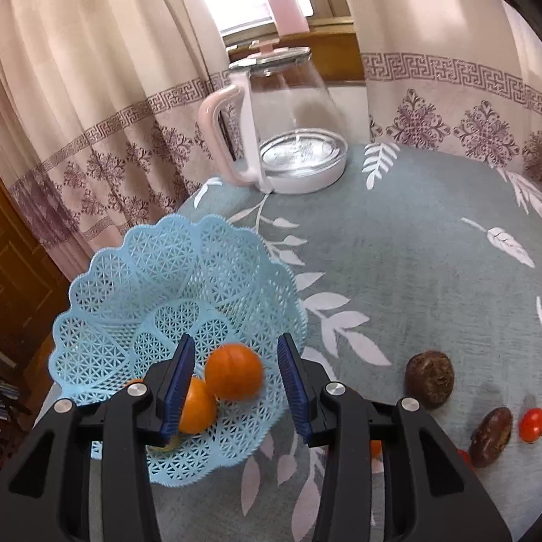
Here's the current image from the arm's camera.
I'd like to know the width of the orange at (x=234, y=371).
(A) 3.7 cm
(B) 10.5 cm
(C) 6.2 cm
A

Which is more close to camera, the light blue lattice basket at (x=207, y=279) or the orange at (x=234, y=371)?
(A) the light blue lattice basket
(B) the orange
B

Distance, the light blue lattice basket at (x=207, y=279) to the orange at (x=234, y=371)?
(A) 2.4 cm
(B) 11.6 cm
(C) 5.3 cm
B

